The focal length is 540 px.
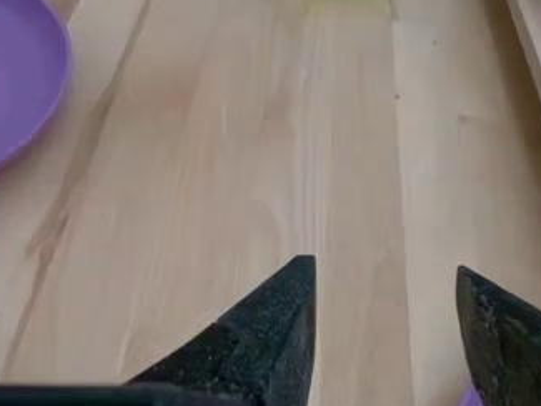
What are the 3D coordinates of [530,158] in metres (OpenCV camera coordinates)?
(0.186, -0.031, 0.367)

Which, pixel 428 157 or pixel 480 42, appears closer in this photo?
pixel 428 157

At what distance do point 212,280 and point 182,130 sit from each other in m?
0.10

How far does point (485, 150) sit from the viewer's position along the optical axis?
1.196 ft

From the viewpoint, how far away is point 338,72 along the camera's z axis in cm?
38.7

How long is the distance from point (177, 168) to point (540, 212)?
23.5 cm

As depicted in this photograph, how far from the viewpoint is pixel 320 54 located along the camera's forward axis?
394mm

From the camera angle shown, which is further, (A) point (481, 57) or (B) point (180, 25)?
(A) point (481, 57)

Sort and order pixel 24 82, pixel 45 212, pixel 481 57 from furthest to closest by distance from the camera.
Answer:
1. pixel 481 57
2. pixel 24 82
3. pixel 45 212

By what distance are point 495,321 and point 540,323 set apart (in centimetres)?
1.0

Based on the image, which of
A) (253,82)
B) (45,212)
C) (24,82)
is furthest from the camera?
(253,82)

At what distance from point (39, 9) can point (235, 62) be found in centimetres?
12.5

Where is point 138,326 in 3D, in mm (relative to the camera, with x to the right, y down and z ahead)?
(-62, 59, 266)

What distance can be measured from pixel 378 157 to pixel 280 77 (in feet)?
0.29

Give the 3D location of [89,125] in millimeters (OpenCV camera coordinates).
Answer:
(-106, -46, 327)

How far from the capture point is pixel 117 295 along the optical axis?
273 millimetres

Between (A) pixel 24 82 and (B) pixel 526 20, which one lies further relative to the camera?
(B) pixel 526 20

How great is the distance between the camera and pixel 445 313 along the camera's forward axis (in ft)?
0.95

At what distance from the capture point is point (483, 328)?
0.09 meters

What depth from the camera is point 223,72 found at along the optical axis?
36.9cm

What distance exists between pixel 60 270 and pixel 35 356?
43 millimetres

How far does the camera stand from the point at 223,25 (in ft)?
1.30

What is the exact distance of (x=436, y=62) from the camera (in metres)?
0.41
